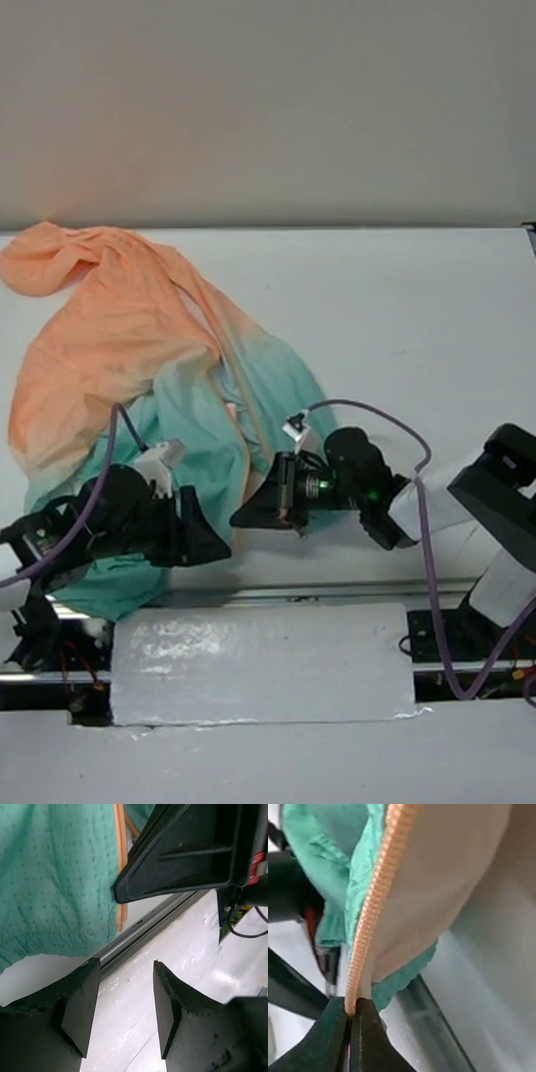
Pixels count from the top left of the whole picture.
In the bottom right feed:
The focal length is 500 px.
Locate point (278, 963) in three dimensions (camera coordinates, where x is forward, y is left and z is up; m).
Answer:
(0.192, 0.049, -0.010)

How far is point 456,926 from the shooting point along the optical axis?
22.2cm

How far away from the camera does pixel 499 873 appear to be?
18.6 cm

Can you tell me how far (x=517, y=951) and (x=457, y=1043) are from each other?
2.89 inches

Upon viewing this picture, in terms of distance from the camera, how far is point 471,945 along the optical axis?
0.211 metres

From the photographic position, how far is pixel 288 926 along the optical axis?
22.48 inches

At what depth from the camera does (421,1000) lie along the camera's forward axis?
0.882ft

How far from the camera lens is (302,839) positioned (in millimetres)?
309

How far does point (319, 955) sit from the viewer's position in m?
0.423

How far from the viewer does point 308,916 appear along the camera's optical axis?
41.9 cm

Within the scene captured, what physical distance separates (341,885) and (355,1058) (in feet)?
0.660

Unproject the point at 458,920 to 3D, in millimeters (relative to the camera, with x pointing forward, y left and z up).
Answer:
(219, -24, 8)

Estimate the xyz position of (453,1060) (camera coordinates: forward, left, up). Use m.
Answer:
(0.242, -0.025, -0.060)

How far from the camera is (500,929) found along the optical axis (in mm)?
190
